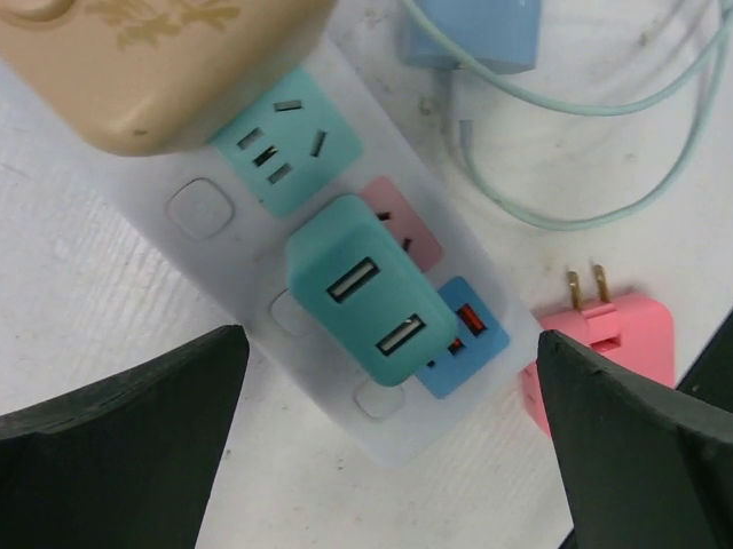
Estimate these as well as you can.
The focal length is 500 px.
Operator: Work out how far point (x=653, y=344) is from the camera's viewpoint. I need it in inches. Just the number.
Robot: 7.8
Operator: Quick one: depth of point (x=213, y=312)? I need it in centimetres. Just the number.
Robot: 18.6
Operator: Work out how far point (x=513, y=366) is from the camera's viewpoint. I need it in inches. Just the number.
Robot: 6.9
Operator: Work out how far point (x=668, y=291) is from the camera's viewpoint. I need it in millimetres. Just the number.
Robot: 212
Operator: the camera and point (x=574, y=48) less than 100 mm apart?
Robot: No.
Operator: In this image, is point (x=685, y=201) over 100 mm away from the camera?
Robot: Yes.
